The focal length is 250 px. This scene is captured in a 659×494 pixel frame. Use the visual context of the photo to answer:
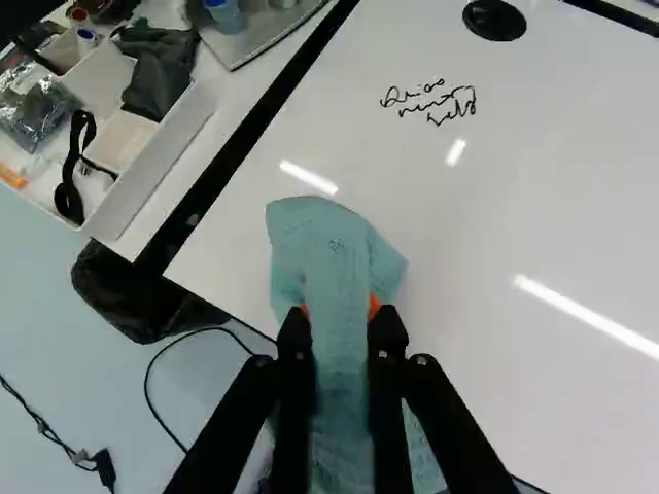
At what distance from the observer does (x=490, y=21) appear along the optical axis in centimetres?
33.0

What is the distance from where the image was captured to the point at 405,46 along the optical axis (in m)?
0.322

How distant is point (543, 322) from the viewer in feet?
0.731

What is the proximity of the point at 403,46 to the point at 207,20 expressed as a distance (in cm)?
35.0

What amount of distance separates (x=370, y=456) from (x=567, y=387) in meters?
0.217

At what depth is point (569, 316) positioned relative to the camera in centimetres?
22.4

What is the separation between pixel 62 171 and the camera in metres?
0.324

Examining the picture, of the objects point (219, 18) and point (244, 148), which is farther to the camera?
point (219, 18)

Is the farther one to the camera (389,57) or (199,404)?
(199,404)

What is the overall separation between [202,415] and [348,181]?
1088mm

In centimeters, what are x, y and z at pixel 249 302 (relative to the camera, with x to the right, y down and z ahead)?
(-8.4, 4.2, 23.1)

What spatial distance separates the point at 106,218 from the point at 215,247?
16.6 centimetres

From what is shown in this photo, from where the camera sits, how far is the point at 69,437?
0.915m

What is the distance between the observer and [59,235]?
1138 millimetres

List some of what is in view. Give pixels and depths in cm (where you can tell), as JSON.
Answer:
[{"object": "white tray", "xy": [183, 144], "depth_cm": 34.2}, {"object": "dark cloth", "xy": [160, 67], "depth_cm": 30.3}, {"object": "green towel", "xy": [330, 252], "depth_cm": 13.5}, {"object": "round black disc", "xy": [494, 19], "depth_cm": 33.1}, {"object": "shiny bag", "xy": [34, 109]}, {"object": "black strap", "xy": [68, 174], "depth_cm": 32.5}]

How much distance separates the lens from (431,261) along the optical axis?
242 millimetres

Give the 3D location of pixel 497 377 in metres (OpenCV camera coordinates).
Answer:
(0.138, 0.104, 0.211)

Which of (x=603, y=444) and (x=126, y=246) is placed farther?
(x=126, y=246)
